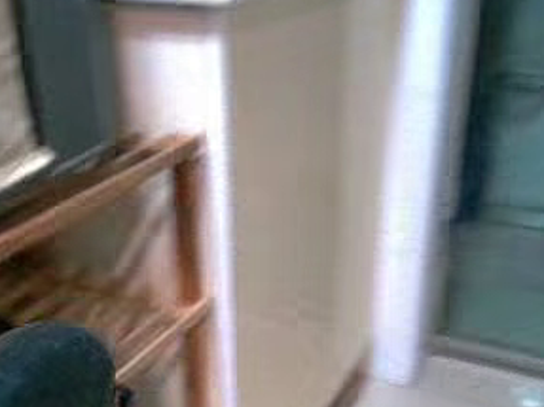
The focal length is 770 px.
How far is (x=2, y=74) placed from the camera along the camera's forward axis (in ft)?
1.874

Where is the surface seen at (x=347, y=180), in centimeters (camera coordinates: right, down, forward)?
(9.9, -2.8, 100.7)

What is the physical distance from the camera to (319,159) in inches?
36.73

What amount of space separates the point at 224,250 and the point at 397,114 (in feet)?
1.362

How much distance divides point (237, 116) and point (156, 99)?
3.20 inches

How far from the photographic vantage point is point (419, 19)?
107.8cm

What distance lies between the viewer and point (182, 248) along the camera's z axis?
79.6 centimetres

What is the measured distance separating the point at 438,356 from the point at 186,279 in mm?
673

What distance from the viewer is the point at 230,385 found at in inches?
33.82

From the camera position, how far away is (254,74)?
791 millimetres

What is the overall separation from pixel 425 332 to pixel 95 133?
2.435ft

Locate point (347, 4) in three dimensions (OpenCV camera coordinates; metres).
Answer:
(0.089, -0.228, 0.920)

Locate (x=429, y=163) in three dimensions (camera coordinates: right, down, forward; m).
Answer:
(0.229, -0.056, 1.126)

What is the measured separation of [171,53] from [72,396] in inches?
27.22

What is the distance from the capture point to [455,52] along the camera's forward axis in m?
1.093

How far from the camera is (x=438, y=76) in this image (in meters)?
1.089

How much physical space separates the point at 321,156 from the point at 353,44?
0.464 ft

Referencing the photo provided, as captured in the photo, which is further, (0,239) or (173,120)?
(173,120)

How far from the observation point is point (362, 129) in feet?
3.334
